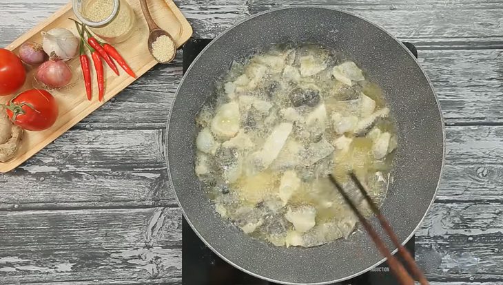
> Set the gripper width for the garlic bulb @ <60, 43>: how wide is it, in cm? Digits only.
4.8
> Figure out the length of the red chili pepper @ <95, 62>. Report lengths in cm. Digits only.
10.5
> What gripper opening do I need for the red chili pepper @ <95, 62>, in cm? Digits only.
1.0
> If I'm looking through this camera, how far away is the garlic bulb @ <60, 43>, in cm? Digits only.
86.3
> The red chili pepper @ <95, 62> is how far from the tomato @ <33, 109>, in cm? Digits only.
9.9
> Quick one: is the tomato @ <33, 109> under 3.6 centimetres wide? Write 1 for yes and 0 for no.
0
